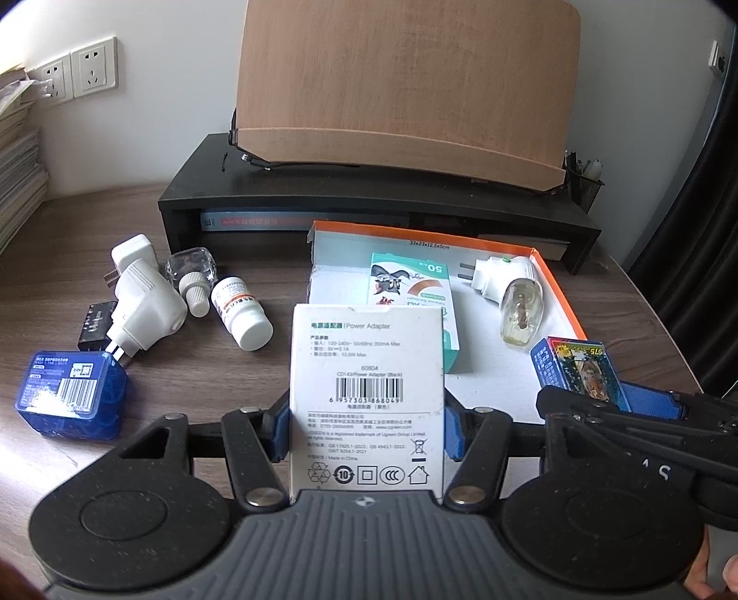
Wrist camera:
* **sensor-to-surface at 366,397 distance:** 11.9 cm
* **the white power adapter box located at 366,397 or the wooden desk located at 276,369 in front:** the white power adapter box
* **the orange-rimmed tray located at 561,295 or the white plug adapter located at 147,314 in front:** the white plug adapter
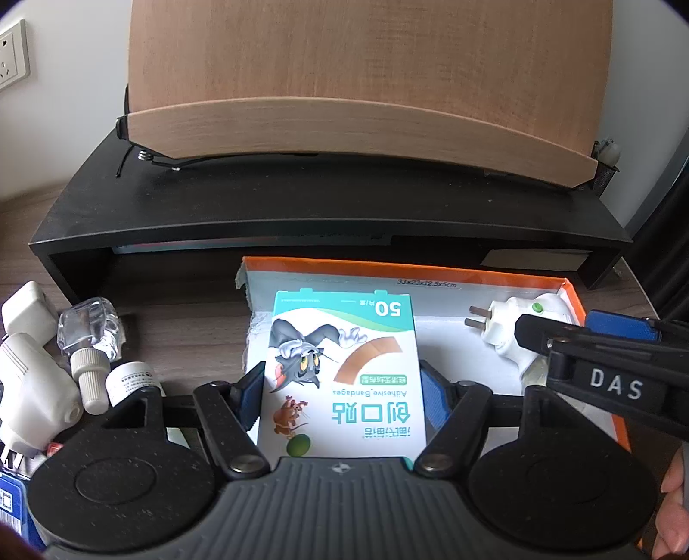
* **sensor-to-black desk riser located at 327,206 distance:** 16.9 cm
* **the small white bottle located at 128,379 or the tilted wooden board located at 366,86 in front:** the small white bottle
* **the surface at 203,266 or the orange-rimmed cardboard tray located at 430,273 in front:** the orange-rimmed cardboard tray located at 430,273
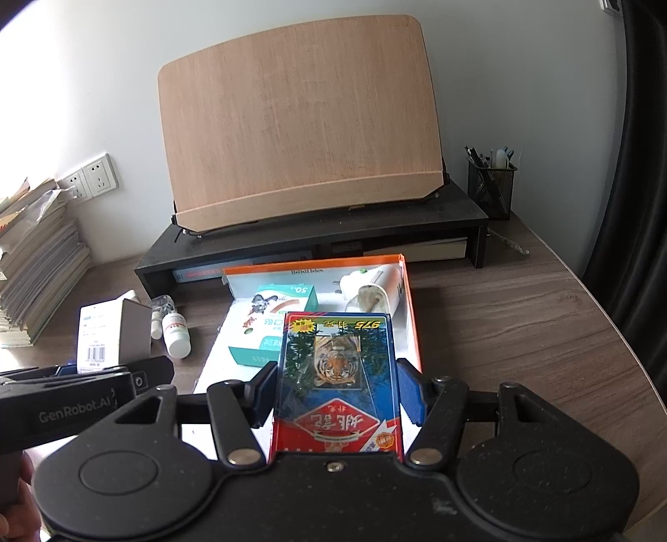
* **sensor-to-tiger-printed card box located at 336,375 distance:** 13.1 cm
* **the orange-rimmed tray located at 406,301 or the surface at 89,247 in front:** the orange-rimmed tray located at 406,301
